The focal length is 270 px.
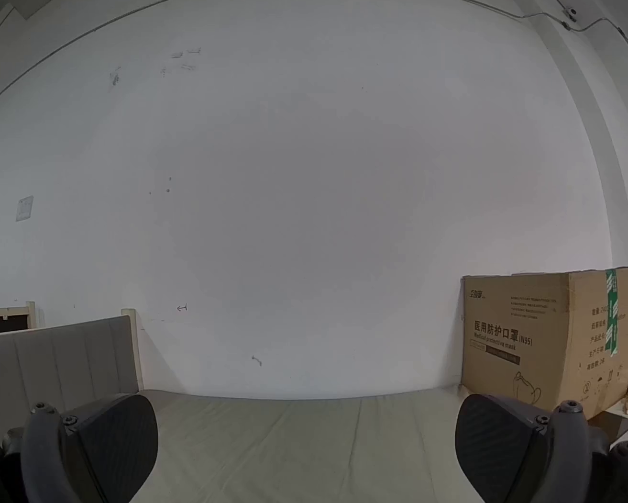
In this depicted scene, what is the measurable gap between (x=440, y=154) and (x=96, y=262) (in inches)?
71.22

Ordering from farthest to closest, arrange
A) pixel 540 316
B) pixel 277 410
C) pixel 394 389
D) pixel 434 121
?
pixel 434 121 → pixel 394 389 → pixel 277 410 → pixel 540 316

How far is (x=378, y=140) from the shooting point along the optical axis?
1.175 metres

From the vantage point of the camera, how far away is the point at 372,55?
1235 mm

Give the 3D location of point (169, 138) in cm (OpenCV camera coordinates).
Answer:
(-73.1, -58.5, 117.8)

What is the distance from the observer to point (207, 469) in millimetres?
518

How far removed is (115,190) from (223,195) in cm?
63.3

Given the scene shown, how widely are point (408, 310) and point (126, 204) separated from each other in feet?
4.696

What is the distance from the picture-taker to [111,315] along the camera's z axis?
1.079m

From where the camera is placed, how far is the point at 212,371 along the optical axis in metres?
1.062

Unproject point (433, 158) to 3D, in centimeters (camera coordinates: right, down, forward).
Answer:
(56.5, -44.3, 116.6)

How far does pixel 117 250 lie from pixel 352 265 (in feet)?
3.714

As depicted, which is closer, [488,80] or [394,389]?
[394,389]

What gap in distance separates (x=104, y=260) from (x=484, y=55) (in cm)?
256.1

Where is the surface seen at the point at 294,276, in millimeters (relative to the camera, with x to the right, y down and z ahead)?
(-79, 104, 1111)

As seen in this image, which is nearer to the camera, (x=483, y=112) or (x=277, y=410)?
(x=277, y=410)

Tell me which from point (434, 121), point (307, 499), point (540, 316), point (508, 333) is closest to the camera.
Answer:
point (307, 499)

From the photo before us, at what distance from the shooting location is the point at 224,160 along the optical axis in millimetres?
1164

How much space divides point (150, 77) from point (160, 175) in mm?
736

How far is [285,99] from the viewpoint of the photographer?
3.935 feet

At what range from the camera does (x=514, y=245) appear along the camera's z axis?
1.125 metres

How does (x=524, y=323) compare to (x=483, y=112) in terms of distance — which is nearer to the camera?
(x=524, y=323)

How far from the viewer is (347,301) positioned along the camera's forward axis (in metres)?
1.102
